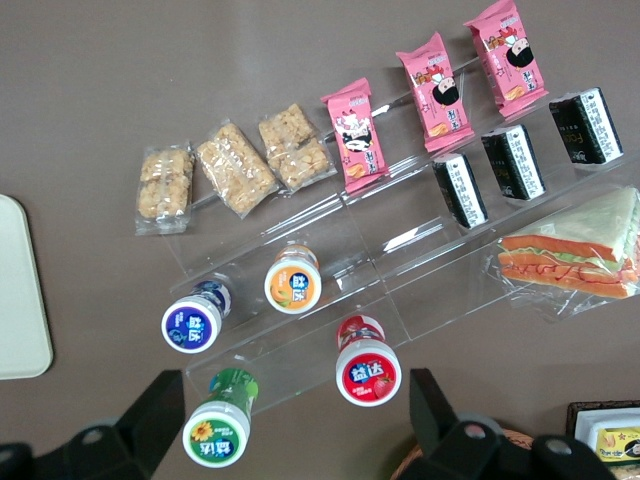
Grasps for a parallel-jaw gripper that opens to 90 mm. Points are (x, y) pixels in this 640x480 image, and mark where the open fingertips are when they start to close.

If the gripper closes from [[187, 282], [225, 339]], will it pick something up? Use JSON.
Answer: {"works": true}

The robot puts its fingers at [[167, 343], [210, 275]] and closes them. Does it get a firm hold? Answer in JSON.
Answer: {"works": true}

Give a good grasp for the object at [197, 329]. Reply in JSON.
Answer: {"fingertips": [[170, 293], [227, 339]]}

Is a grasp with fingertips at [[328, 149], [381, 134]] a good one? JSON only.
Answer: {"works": true}

